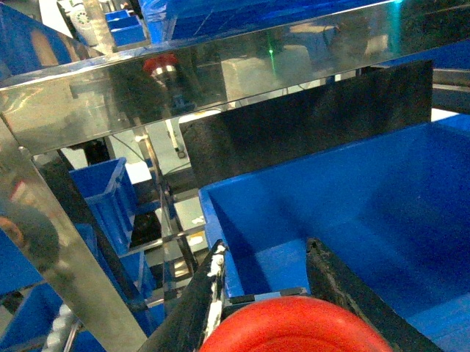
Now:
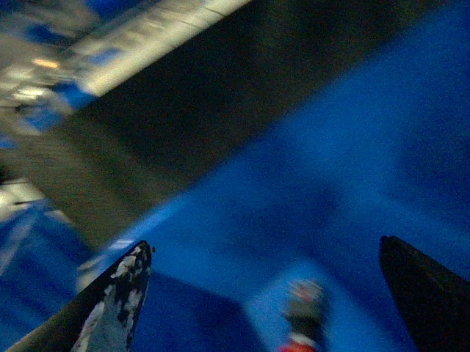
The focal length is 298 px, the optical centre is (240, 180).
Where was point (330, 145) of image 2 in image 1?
[331, 176]
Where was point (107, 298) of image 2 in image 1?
on the gripper
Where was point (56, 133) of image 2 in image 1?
[208, 126]
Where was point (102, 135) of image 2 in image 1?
[226, 133]
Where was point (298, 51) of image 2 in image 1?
[330, 124]
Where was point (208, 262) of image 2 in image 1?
[247, 215]
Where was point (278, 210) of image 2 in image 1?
[293, 201]
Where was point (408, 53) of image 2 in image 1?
[387, 142]
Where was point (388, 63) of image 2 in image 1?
[374, 144]
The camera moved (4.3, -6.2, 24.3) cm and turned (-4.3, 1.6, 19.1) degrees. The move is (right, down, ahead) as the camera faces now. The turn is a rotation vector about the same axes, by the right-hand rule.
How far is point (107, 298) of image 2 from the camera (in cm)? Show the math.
In image 1: it moves with the camera, so can't triangulate
Depth: about 7.1 cm
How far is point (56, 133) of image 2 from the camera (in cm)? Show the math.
In image 1: (208, 126)
Lens distortion: small
Corrected for the turn = (208, 126) rotated by (4.3, -1.6, -19.1) degrees = (179, 118)
Shift in x = 179 - 56 = 123 px
Pixels from centre = 179 - 240 = -61 px
Depth = (focal length * move right - pixels from centre * move ahead) / shift = (298 * 4.3 - (-61) * 24.3) / 123 = (1281.4 - (-1482.3)) / 123 = 2763.7 / 123 = 22.5 cm
